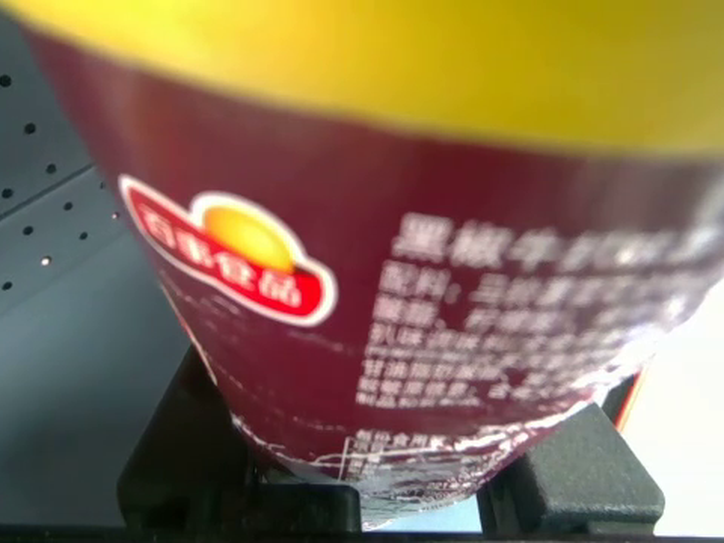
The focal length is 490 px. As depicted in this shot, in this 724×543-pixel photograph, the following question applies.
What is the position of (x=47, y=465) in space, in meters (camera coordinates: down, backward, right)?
(0.130, -0.308, -0.211)

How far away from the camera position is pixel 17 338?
0.27 m

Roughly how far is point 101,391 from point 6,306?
9.4 cm

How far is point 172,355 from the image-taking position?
364mm

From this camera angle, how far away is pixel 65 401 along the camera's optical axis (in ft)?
1.00

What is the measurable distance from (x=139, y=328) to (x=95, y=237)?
7.7 cm

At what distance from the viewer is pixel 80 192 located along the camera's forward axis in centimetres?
26.5

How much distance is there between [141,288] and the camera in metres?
0.32

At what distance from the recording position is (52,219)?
0.846 ft

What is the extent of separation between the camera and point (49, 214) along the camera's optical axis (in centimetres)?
25.6

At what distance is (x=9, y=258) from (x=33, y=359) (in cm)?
6.9

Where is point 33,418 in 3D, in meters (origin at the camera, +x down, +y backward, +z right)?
(0.094, -0.293, -0.209)

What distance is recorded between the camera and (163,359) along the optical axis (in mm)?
358

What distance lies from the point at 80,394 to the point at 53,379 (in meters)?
0.02

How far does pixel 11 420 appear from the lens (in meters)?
0.28

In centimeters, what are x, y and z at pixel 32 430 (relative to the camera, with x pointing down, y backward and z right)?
(10.2, -29.5, -21.1)
